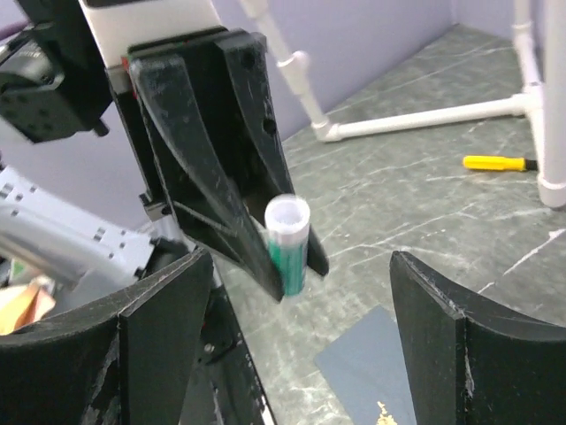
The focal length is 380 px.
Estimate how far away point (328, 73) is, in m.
0.803
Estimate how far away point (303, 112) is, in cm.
82.0
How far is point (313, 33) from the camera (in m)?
0.741
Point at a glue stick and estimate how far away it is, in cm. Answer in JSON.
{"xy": [286, 210], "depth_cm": 17.4}
